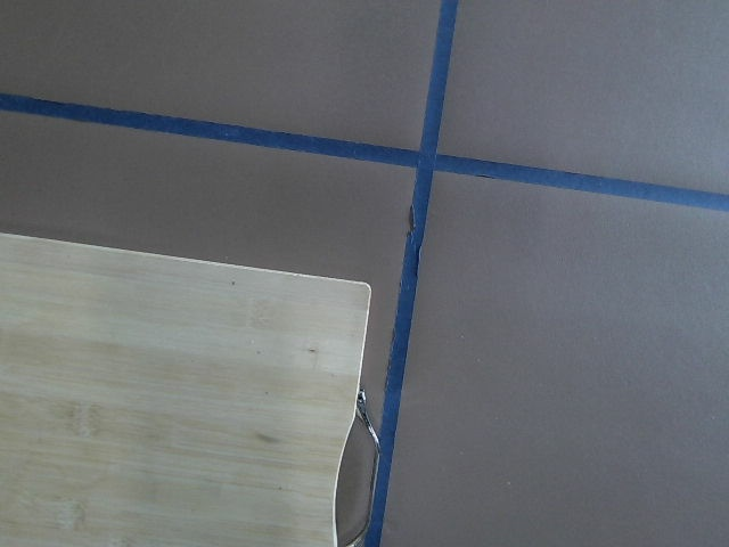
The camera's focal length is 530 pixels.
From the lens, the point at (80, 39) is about 31.9 cm away.
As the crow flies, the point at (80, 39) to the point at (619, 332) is 37.8 cm.
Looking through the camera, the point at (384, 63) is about 32.3 cm away.
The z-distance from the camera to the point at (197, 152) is 32.2 cm.
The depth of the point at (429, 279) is 32.8 cm.
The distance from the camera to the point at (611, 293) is 33.1 cm.
